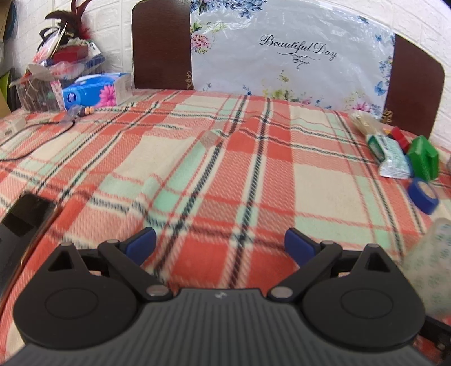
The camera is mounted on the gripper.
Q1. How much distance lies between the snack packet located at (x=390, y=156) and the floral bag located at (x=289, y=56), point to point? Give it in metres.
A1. 0.290m.

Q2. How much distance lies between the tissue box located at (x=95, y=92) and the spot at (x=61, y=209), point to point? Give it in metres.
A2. 0.276m.

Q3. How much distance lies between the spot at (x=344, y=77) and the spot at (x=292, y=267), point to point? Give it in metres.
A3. 0.433m.

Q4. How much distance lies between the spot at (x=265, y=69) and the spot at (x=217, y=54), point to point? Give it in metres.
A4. 0.107m.

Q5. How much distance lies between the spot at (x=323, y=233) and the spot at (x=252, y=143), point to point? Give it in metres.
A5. 0.139m.

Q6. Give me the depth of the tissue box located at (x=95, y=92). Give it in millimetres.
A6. 327mm.

